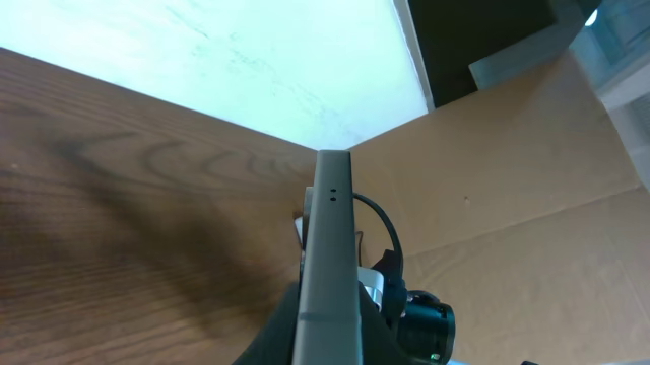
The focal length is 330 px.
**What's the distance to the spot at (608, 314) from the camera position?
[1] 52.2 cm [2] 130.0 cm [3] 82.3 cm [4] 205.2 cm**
[3]

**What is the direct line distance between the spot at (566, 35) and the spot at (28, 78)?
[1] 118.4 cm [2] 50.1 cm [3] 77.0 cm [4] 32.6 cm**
[1]

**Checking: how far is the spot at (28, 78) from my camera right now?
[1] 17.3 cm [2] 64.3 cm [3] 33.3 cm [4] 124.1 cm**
[3]

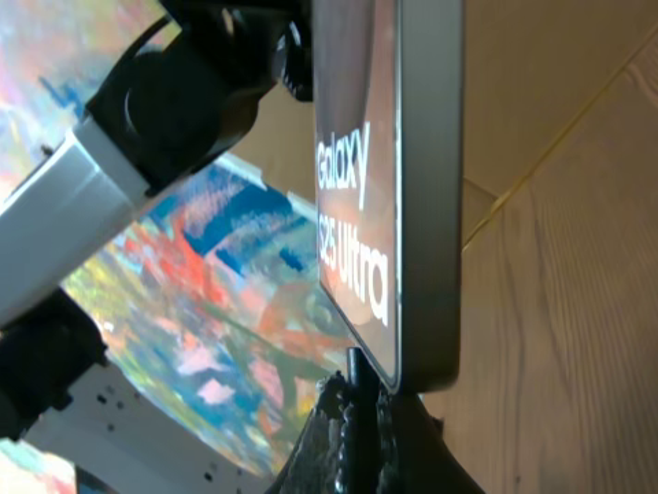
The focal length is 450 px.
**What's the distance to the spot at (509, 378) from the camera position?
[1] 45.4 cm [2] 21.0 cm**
[1]

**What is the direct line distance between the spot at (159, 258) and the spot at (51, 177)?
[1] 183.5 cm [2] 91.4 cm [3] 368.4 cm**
[2]

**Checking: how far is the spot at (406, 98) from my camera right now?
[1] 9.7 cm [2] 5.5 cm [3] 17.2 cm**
[2]

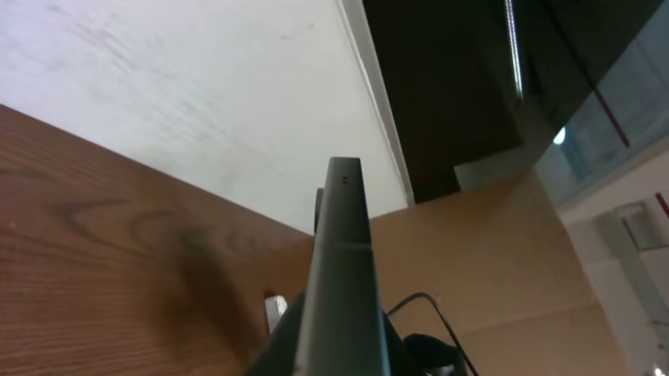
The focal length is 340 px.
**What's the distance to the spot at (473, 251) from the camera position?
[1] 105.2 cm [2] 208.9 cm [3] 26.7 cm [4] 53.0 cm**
[1]

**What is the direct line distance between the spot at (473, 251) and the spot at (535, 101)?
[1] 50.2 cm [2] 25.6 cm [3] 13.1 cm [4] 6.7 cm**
[1]

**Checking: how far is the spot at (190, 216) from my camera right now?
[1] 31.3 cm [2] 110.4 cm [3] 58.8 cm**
[3]

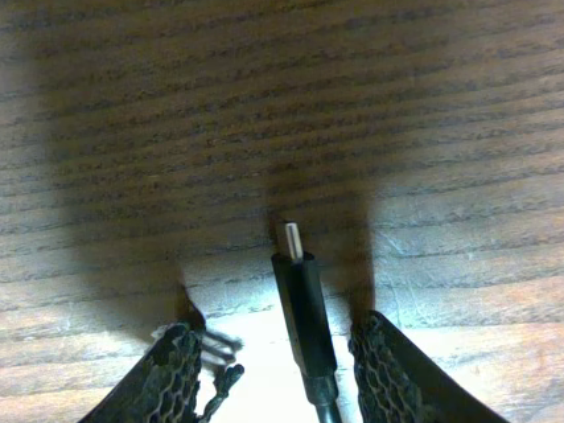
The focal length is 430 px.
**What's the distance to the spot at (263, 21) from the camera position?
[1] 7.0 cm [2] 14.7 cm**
[1]

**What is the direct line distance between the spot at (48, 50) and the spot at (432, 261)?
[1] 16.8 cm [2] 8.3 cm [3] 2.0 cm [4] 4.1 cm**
[2]

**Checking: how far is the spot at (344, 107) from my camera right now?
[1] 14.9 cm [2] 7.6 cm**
[2]

